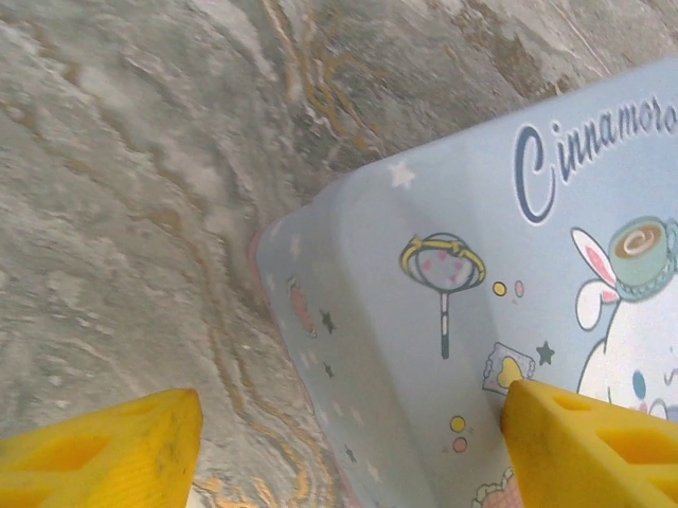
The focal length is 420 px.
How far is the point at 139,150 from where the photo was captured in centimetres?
13.0

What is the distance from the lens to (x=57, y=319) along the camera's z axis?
11.7 centimetres

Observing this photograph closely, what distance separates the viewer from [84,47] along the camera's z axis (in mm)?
126

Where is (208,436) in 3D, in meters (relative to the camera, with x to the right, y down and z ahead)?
(-0.044, 0.059, 0.133)

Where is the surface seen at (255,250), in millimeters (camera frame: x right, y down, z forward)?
(-31, -2, 144)

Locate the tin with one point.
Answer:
(424, 318)

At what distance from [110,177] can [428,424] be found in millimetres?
114

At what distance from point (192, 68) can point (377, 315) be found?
112 millimetres

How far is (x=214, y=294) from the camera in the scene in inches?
5.40

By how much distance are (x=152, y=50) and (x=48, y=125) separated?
0.04 metres

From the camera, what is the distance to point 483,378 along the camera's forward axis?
8.9cm

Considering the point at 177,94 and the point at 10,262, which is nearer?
the point at 10,262

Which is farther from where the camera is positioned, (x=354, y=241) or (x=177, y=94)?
(x=177, y=94)

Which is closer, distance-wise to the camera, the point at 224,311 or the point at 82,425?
the point at 82,425

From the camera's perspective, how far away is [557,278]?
10.1 cm

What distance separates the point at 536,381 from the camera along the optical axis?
0.10 metres

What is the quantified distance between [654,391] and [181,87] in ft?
0.57

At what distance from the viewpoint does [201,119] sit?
0.14 metres
